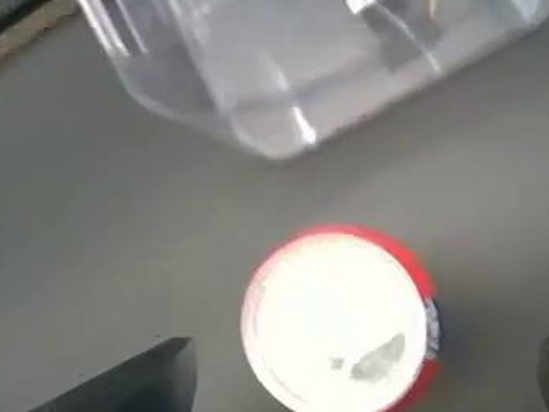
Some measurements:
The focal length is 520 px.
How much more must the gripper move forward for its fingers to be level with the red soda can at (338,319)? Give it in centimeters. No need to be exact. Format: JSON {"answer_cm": 4}
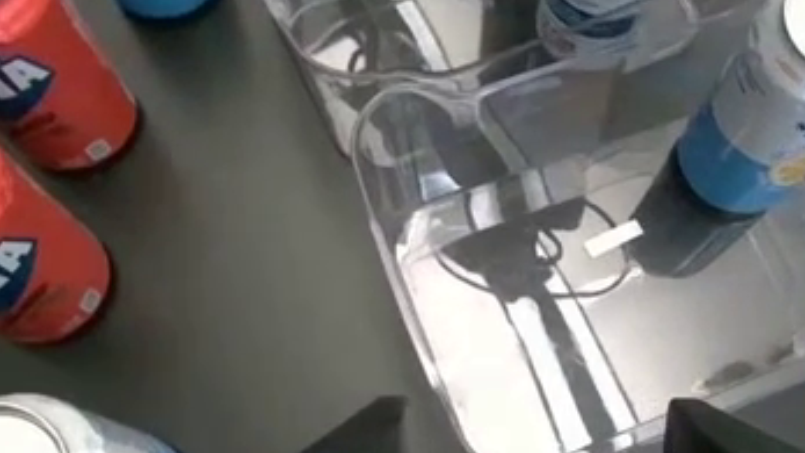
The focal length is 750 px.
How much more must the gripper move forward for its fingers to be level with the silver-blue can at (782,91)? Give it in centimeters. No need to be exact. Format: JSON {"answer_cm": 22}
